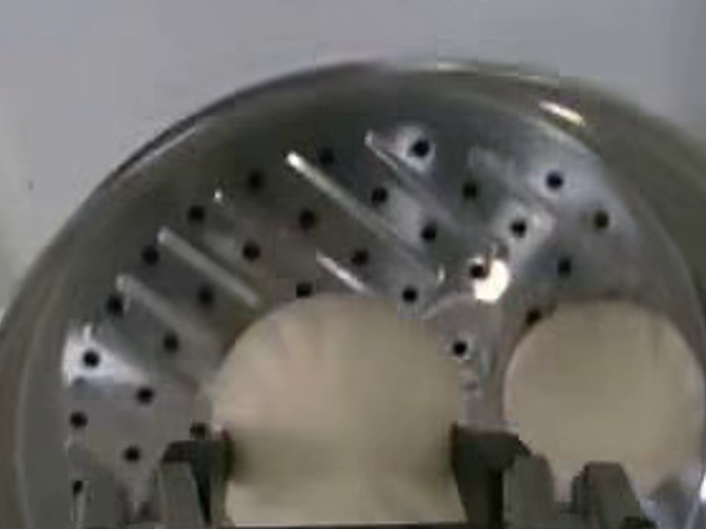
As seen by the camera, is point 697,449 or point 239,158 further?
point 697,449

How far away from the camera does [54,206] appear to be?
0.442m

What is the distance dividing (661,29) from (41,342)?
0.375 meters

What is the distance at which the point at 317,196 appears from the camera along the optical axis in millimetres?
311

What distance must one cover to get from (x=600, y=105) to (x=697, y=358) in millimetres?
138

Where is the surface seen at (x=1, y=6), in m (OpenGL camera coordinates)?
(-0.180, 0.131, -0.418)

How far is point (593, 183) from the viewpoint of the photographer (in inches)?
12.78

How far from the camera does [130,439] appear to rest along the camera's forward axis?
12.55 inches

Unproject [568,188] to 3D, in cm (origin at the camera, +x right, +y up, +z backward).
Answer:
(8.2, 2.9, -32.5)

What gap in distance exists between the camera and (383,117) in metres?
0.308

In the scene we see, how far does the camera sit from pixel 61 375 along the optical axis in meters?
0.309

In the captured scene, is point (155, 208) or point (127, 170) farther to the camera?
point (155, 208)

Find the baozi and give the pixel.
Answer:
(340, 398)

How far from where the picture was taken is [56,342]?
303mm

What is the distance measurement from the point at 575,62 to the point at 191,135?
276 mm

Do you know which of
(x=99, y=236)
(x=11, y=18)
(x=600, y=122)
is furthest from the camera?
(x=11, y=18)

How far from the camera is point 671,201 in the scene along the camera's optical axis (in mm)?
312

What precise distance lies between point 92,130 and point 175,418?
0.189 metres
